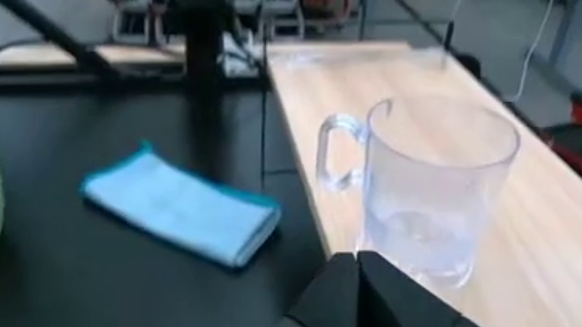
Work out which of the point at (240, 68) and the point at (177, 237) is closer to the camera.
the point at (177, 237)
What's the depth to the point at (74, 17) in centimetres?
~279.1 centimetres
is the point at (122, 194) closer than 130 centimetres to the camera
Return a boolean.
true
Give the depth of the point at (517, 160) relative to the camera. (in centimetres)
~38.4 centimetres
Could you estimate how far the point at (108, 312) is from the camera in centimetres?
~44.8 centimetres
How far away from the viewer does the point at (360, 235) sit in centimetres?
~31.7 centimetres
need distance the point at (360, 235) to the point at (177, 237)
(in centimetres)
~25.9 centimetres
